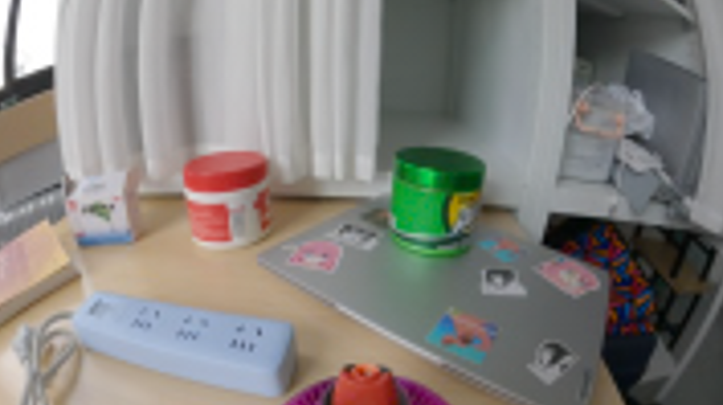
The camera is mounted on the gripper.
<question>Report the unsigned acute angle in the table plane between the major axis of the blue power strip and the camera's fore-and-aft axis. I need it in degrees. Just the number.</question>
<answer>86</answer>
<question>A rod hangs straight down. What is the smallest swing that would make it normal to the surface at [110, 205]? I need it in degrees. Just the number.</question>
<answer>85</answer>
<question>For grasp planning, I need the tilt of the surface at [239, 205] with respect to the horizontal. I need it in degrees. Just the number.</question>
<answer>87</answer>
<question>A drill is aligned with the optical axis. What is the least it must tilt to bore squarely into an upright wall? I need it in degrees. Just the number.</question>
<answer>23</answer>
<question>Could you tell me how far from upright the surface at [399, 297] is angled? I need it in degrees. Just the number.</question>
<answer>90</answer>
